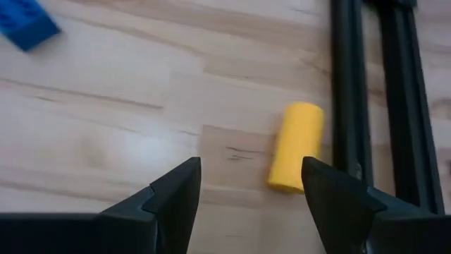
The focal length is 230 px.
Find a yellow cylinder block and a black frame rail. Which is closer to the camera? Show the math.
Yellow cylinder block: at (296, 147), depth ~ 15.4 cm
Black frame rail: at (352, 84), depth ~ 18.9 cm
Compare the depths: 15.4 < 18.9
Closer to the camera: yellow cylinder block
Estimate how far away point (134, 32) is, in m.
0.190
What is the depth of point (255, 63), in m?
0.200
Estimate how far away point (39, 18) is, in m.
0.163
